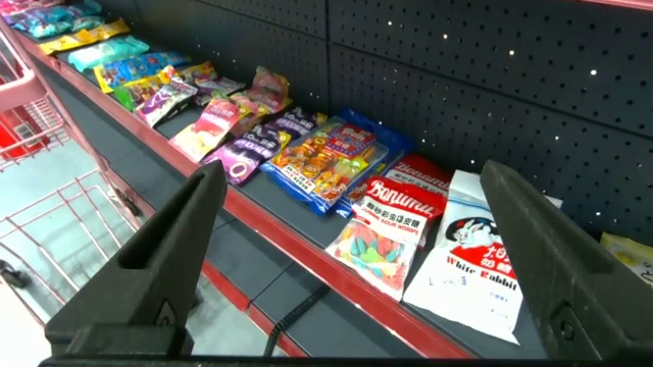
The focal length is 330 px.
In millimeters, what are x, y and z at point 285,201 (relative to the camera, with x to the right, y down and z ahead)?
(-73, 27, 580)

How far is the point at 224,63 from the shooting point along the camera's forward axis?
932mm

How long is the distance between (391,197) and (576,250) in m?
0.444

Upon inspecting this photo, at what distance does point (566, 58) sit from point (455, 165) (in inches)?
9.66

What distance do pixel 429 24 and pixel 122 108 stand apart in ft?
2.349

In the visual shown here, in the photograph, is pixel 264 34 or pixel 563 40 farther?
pixel 264 34

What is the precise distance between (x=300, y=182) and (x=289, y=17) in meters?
0.357

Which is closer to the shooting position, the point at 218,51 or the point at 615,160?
the point at 615,160

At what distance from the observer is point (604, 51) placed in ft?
1.339

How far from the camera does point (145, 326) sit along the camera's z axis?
2.58 inches

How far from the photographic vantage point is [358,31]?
596 mm

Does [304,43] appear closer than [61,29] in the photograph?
Yes

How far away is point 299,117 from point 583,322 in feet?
2.284

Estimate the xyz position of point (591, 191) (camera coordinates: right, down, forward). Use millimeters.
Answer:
(394, 7, 506)

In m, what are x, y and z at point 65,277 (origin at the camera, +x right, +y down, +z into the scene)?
(-0.797, 0.277, 1.016)

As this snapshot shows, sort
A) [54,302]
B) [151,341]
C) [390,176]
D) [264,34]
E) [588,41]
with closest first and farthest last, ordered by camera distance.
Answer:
[151,341] < [588,41] < [390,176] < [264,34] < [54,302]

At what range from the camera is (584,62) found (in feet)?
1.384

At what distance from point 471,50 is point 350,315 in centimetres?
65.6

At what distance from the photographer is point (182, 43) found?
40.00 inches

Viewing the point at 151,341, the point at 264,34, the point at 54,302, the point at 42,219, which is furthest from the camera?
the point at 42,219

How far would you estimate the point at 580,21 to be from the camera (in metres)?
0.402

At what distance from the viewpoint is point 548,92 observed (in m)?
0.465

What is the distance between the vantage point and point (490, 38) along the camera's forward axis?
47.2 centimetres
